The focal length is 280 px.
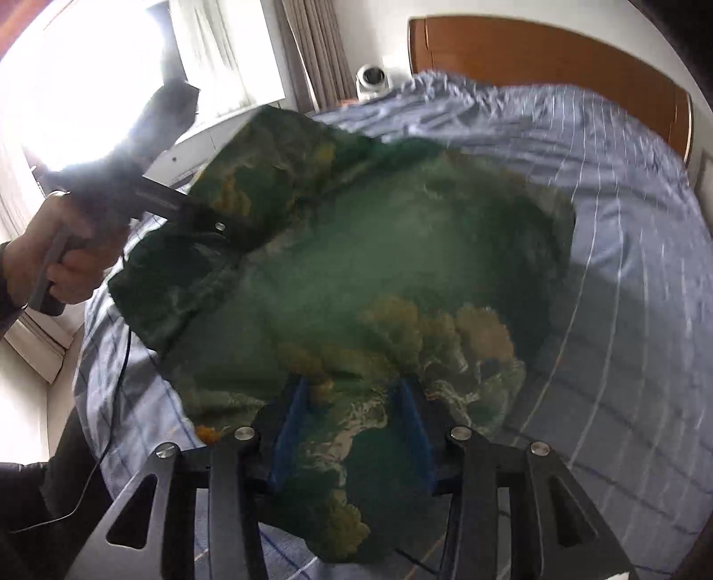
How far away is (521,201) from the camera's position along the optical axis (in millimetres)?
148

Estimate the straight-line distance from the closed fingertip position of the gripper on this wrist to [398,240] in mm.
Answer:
74

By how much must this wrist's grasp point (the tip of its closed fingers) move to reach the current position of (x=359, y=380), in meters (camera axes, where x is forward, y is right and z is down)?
(-0.025, 0.002, -0.009)

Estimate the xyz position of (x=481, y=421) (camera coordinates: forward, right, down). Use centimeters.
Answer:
(10.4, 5.7, 5.0)

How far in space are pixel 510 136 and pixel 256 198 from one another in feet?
2.407

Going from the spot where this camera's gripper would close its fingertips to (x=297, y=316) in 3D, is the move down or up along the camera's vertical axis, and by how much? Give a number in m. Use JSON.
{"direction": "up", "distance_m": 0.033}

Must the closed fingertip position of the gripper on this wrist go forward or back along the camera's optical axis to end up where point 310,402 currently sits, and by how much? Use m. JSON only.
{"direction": "back", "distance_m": 0.028}

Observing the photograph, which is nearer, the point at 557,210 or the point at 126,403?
the point at 557,210

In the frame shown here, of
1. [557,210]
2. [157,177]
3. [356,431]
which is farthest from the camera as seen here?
[157,177]

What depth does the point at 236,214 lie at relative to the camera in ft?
0.552

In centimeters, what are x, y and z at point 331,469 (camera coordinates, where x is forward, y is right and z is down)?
(8.7, -0.7, 5.8)

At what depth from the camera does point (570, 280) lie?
210 millimetres

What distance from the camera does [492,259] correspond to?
0.128 meters

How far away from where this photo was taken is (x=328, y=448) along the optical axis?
9.0cm

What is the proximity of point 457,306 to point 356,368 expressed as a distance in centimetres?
5.1

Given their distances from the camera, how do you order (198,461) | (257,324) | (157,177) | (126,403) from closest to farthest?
(198,461) → (257,324) → (126,403) → (157,177)

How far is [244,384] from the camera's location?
10.6 cm

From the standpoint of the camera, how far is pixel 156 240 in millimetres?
155

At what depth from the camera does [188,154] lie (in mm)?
1415

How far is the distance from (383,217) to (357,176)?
0.056 meters

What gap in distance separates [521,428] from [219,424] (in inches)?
6.76

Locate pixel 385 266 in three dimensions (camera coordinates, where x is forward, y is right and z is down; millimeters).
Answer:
(125, 15, -20)

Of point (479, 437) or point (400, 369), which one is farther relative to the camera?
point (400, 369)

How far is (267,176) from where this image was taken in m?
0.178

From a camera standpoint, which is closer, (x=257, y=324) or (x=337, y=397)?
(x=337, y=397)

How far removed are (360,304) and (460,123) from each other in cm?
81.7

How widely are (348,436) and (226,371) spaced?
6.0cm
